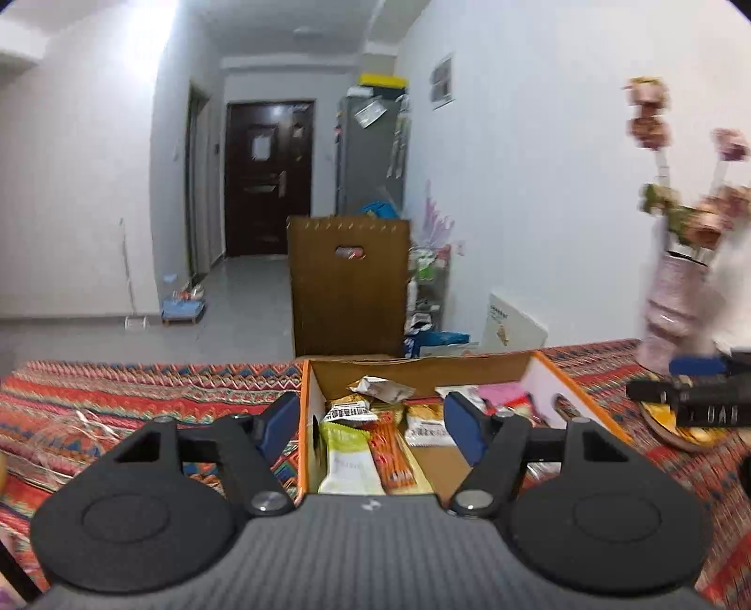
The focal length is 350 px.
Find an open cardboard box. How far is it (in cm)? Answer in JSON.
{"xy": [423, 366], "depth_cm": 44.5}
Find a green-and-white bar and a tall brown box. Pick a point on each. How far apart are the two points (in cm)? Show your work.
Green-and-white bar: pixel (350, 462), depth ≈ 28.4 cm
Tall brown box: pixel (348, 286), depth ≈ 108.7 cm
Gap across the image ≈ 21.8 cm
Depth gap = 108.7 − 28.4 = 80.3 cm
Distance = √(gap across the image² + depth gap²) = √(21.8² + 80.3²) = 83.2 cm
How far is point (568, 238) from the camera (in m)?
0.99
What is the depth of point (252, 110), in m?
3.70
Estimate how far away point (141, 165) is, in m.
1.91
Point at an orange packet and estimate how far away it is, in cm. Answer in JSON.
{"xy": [392, 453], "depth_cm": 34.3}
